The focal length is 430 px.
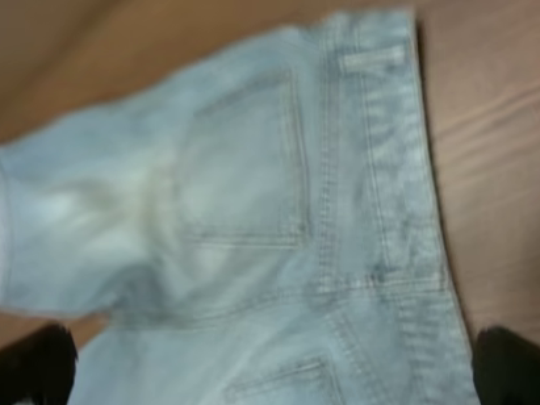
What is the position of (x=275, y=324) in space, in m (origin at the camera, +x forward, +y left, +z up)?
(0.351, -0.004, -0.099)

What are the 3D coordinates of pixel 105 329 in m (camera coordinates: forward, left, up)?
(0.447, 0.171, -0.132)

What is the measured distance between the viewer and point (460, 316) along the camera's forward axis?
0.932 ft

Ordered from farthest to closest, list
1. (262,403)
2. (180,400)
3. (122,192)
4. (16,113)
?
(16,113)
(122,192)
(180,400)
(262,403)

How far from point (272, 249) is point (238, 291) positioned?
0.165 feet

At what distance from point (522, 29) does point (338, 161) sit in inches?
5.76

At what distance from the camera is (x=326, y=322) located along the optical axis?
33.0cm

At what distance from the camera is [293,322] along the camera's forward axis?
0.343 metres

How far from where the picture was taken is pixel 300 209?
34.0 centimetres

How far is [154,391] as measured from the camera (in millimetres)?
416

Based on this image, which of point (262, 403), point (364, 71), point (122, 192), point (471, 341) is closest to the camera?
point (471, 341)

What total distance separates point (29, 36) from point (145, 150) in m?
0.183

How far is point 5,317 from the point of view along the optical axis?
0.532m

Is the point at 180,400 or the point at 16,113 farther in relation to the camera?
the point at 16,113

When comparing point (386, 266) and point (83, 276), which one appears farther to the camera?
point (83, 276)

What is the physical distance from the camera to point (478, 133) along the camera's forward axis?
277 millimetres

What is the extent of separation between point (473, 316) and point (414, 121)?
13.6cm

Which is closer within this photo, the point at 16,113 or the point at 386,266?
the point at 386,266

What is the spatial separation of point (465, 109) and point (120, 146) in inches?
12.72

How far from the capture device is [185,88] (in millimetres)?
394

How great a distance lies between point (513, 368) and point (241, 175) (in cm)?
30.0

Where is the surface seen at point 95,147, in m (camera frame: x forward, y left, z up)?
(0.454, 0.186, 0.058)

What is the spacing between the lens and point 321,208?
331 millimetres
